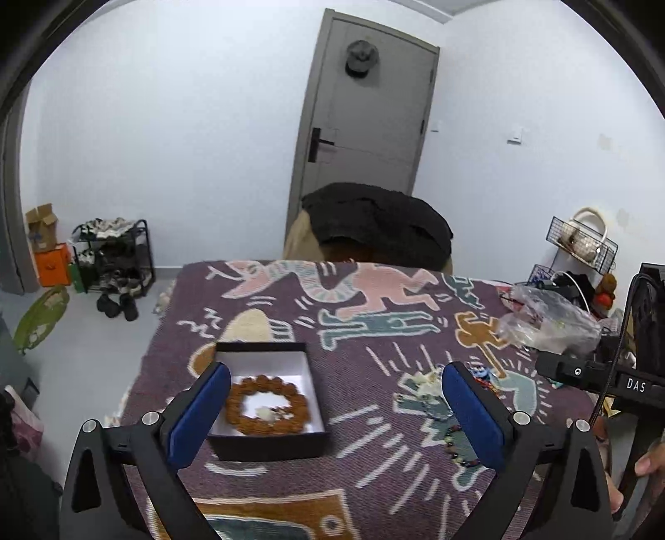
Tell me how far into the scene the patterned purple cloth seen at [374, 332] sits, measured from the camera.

40.6 centimetres

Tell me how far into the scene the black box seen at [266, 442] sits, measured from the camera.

17.7 centimetres

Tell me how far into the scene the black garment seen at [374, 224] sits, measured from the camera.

71.6 centimetres

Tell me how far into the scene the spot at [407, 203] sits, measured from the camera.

75.9 centimetres

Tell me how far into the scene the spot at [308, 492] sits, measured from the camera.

18.0 centimetres

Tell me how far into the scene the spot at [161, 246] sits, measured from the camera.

151.6 centimetres

